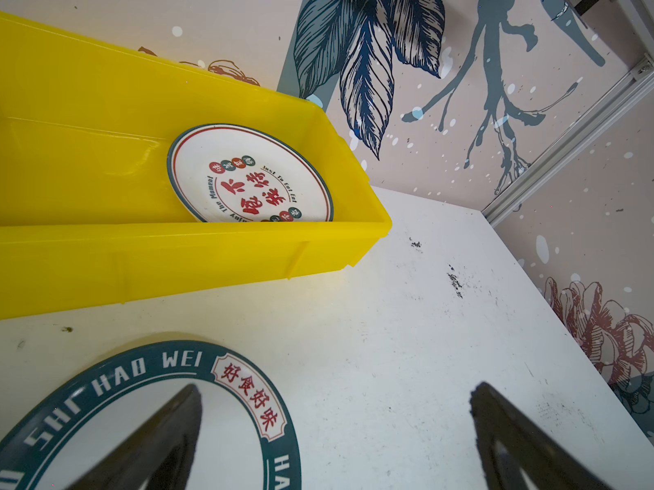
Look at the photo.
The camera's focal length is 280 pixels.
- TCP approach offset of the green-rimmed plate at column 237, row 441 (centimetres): 6.3
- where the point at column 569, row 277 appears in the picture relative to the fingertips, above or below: above
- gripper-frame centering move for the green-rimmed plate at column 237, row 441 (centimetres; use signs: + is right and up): [-7.3, -13.6]
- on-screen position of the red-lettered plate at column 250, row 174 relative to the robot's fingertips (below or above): above
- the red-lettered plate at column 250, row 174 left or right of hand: left
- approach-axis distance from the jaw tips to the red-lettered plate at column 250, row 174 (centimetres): 29.9
